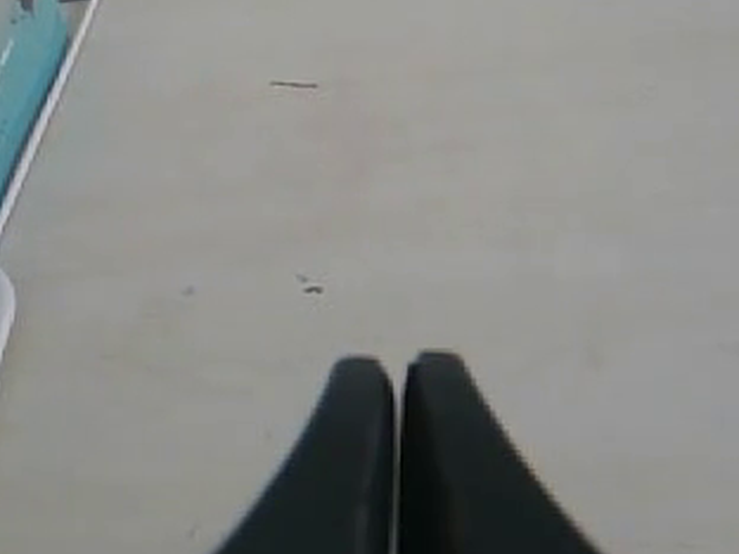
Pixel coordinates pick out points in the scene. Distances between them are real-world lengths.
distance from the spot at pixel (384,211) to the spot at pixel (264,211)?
1.8 in
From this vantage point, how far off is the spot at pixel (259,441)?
13.8 in
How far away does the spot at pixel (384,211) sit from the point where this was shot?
16.2 in
